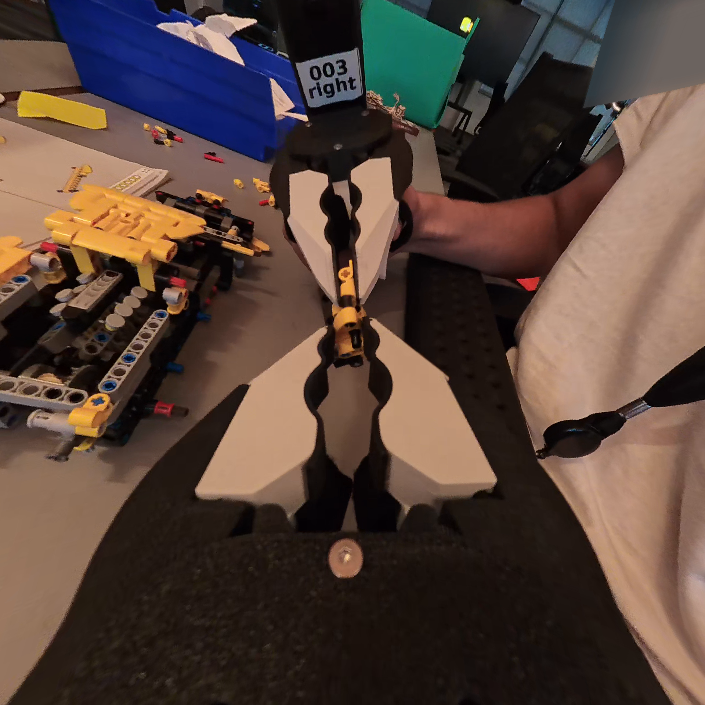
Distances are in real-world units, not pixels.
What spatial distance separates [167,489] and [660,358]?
291 millimetres

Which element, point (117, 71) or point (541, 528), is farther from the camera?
point (117, 71)

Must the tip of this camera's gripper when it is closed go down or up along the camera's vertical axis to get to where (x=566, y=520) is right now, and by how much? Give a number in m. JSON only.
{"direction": "down", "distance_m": 0.048}

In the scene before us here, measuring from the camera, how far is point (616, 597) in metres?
0.184

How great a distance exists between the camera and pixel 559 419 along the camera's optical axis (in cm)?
24.1

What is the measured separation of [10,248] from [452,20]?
21.268ft

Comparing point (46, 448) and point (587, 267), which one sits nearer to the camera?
point (46, 448)

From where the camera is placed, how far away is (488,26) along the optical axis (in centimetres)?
418.4

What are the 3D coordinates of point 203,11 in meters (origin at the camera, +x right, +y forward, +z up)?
(-0.310, 0.616, 0.710)

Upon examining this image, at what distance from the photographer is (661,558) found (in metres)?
0.186

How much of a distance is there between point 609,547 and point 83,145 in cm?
60.3

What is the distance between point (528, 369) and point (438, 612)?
0.275m

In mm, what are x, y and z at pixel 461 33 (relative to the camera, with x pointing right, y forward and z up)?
(1597, 4339, 4673)

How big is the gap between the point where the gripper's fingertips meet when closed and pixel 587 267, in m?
0.239

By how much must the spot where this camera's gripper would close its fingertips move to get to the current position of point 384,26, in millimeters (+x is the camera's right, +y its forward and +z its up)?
(108, 856, 1095)

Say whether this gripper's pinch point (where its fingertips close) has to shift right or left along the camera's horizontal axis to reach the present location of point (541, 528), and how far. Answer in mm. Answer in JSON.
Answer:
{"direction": "right", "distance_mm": 37}

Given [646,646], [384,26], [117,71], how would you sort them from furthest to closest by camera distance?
[384,26] → [117,71] → [646,646]

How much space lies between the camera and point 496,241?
332 millimetres

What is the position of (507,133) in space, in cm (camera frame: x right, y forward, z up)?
(57.4, 109.7, 81.4)

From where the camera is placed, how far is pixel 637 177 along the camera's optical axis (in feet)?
0.786

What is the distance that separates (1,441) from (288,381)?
154 millimetres

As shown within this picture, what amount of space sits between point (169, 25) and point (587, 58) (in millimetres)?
7410

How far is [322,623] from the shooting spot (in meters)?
0.043

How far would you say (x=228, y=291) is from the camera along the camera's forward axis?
24.9 centimetres

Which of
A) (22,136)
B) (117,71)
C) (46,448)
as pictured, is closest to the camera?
(46,448)

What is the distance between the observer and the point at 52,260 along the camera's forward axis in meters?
0.160

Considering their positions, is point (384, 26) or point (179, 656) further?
point (384, 26)
